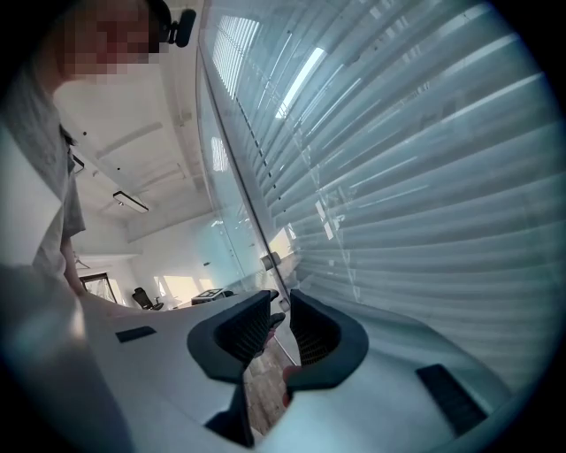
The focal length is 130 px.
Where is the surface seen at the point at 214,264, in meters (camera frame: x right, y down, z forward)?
(-2.031, 1.143, 3.727)

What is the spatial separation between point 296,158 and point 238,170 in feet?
0.572

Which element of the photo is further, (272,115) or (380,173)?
(272,115)

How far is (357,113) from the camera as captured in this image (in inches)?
2.80

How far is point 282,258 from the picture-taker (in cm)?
26.9

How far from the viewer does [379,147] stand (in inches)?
2.75

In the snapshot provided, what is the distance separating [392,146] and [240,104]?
299mm

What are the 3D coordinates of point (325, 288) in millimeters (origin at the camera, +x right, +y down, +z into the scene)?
(66, 93, 182)

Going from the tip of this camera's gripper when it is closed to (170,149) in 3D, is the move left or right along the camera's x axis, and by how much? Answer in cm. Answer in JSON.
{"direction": "left", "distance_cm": 218.2}

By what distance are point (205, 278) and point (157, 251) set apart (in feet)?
5.325

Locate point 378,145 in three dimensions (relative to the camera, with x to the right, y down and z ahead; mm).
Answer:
(66, -55, 70)

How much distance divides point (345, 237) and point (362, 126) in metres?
0.098

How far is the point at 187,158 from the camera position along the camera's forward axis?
8.057 ft

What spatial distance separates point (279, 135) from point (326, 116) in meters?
0.079

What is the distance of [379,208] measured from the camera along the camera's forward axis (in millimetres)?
86

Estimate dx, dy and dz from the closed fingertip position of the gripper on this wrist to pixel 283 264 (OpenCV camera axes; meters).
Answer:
(0.012, 0.026, 0.161)

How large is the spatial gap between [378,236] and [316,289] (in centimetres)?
14.9

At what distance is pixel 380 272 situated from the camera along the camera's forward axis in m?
0.099

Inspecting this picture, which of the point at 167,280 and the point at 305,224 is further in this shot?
the point at 167,280

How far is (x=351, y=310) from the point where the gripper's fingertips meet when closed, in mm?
120

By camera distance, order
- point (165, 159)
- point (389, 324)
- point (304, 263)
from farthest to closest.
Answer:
point (165, 159) > point (304, 263) > point (389, 324)

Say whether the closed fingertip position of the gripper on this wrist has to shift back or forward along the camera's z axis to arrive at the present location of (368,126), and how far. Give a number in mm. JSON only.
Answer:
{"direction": "back", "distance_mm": 37}

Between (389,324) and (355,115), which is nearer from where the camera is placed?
(355,115)

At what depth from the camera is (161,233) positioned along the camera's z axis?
3.129 m

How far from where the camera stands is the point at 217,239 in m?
3.927

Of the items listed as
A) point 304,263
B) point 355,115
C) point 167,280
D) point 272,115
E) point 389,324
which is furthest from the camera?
point 167,280

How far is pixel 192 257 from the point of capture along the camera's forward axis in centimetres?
348.3
